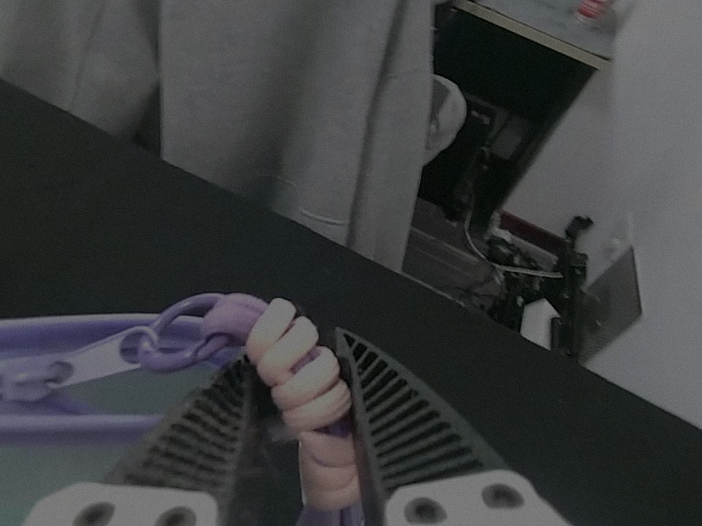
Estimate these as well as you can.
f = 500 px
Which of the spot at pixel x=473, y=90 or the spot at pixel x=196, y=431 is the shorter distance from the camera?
spot at pixel x=196, y=431
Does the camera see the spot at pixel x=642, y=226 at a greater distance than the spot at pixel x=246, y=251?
yes
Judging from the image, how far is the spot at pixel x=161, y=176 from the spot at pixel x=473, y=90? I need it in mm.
1206
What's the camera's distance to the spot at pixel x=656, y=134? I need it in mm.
1287
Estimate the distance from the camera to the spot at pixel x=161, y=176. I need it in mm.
497
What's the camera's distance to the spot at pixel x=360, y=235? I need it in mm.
694
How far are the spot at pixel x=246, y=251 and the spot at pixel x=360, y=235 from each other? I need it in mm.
267
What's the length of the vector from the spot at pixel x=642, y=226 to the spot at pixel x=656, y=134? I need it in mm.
255
